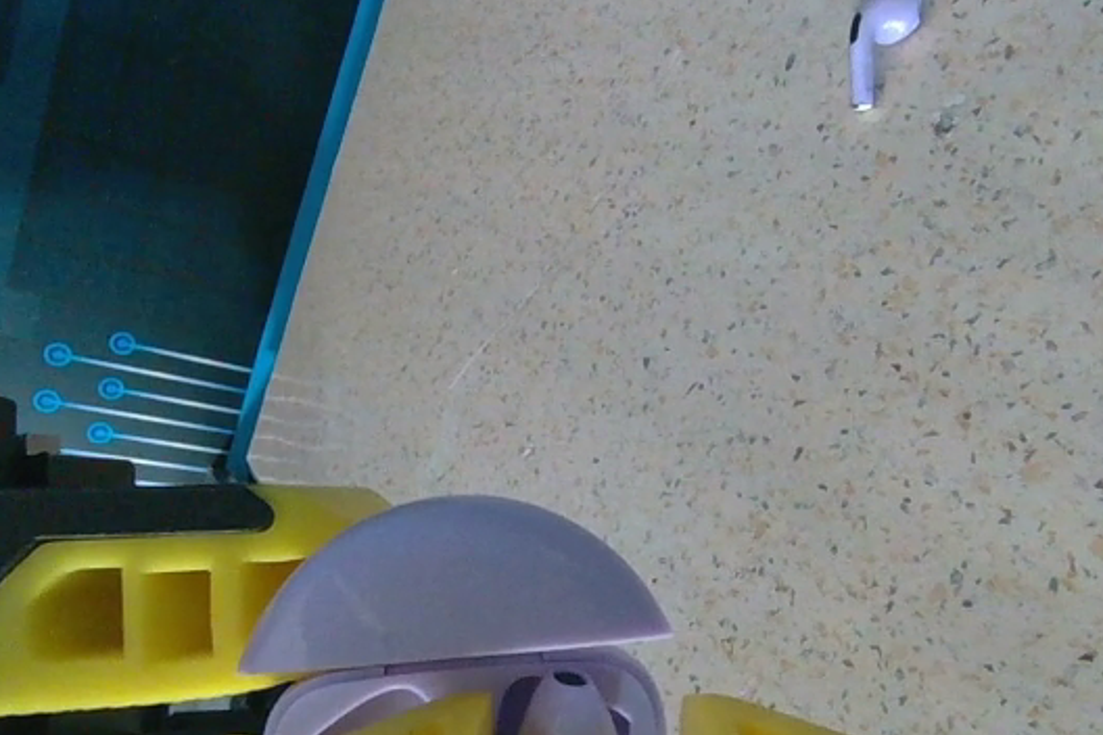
A box must be placed so both the case lid @ (x=460, y=577) and the pale earbud @ (x=888, y=15) are to its right in the image. Which one should it sit just beside, the pale earbud @ (x=888, y=15) or the case lid @ (x=460, y=577)?
1. the case lid 2. the pale earbud
Answer: 1. the case lid
If a strip of tape covers one side edge of the picture far enough to hide the pale earbud @ (x=888, y=15) but not the case lid @ (x=460, y=577), which edge is it on: right or left?
1. right 2. left
Answer: 1. right
If a flash went off at the camera, which object would its light reach last, the case lid @ (x=460, y=577) or the pale earbud @ (x=888, y=15)?
1. the case lid 2. the pale earbud
Answer: 2. the pale earbud
Ranked by vertical place in the image, with rank 1 nearest the top edge, which of the case lid @ (x=460, y=577) or the pale earbud @ (x=888, y=15) has the higher-numbered rank?
1. the pale earbud 2. the case lid
Answer: 2. the case lid
